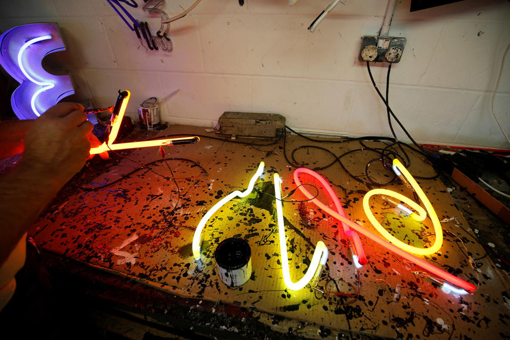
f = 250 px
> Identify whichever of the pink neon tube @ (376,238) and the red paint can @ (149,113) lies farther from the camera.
the red paint can
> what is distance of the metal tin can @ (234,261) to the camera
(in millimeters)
~446mm
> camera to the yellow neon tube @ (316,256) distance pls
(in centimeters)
~46.3cm
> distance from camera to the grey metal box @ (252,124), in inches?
~31.9in
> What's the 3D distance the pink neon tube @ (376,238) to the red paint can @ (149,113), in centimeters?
~78.4cm
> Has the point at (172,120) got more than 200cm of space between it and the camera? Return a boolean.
false
